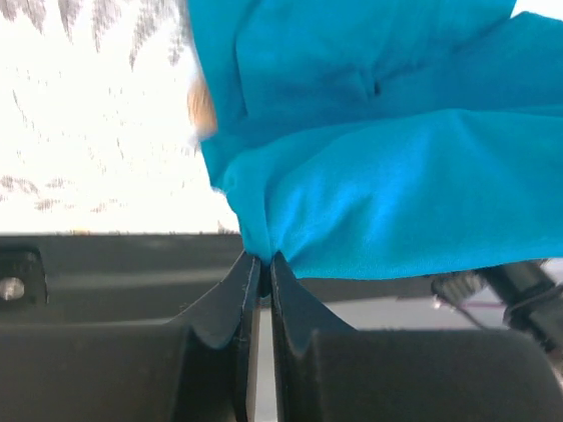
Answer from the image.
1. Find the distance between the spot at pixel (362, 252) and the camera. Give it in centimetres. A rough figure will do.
The spot at pixel (362, 252) sits about 15 centimetres away.
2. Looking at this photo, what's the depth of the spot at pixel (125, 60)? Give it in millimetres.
It's roughly 210 millimetres from the lens.
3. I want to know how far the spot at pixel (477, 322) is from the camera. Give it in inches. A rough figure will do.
I'd say 23 inches.
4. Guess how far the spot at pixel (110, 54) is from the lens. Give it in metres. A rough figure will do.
0.21 metres from the camera.
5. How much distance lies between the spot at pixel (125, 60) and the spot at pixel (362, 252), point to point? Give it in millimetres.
Close to 163 millimetres.
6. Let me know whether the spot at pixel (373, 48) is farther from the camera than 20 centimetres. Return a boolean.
true
